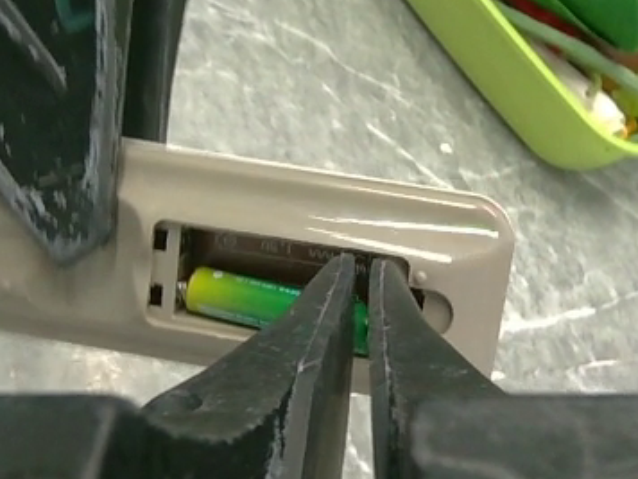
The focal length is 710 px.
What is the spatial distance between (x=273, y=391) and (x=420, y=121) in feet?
1.58

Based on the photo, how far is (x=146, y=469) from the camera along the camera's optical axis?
0.05m

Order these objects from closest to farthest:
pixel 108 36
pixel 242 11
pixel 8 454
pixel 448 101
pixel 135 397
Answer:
pixel 8 454, pixel 108 36, pixel 135 397, pixel 242 11, pixel 448 101

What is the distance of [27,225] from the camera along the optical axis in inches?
5.96

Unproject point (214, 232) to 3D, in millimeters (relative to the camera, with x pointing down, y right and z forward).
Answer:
(-2, -23, 160)

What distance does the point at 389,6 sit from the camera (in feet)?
1.93

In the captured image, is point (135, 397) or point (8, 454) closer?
point (8, 454)

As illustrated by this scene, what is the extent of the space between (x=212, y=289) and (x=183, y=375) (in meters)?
0.25

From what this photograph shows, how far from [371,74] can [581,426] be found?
1.742 feet

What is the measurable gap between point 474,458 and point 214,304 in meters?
0.12

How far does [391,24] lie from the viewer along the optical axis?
57.8 centimetres

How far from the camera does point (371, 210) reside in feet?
0.50

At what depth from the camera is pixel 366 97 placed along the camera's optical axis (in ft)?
1.75

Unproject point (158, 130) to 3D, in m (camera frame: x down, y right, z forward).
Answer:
(-0.027, -0.039, 0.175)

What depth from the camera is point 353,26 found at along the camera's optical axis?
1.832 feet

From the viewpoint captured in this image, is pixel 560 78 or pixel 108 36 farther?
pixel 560 78

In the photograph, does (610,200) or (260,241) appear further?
(610,200)

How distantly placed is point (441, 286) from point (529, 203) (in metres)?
0.44

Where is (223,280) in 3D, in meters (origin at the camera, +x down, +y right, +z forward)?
(0.009, -0.021, 0.158)

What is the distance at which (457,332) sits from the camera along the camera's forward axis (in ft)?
0.50

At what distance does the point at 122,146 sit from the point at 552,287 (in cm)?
43.8

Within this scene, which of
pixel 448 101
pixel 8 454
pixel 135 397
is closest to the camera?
pixel 8 454

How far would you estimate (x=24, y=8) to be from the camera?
0.489 ft
